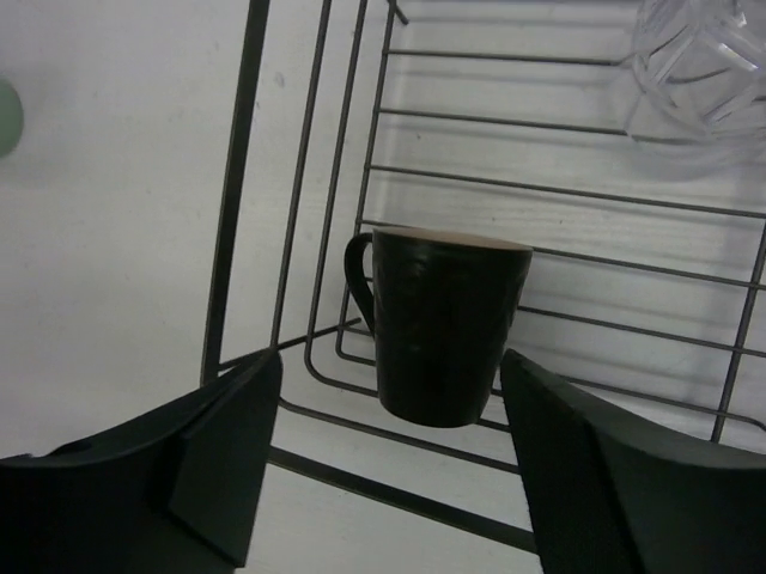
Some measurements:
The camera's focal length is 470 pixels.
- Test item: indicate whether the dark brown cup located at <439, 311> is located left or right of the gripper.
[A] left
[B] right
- B
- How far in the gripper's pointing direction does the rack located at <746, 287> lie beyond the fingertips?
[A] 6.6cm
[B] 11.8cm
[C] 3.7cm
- A
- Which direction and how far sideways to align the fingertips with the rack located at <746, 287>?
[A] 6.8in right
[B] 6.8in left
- A
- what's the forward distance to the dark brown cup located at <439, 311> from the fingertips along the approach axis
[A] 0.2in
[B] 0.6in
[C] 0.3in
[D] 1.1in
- D
